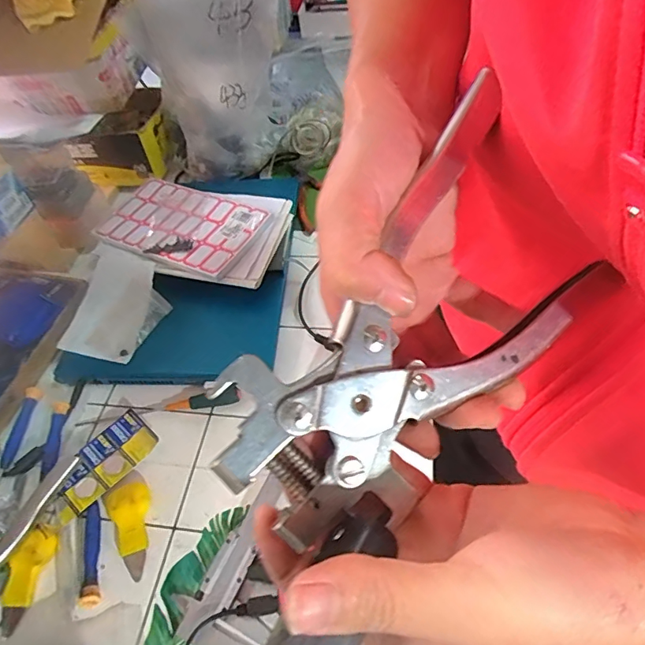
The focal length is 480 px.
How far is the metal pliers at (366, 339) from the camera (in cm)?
18.7
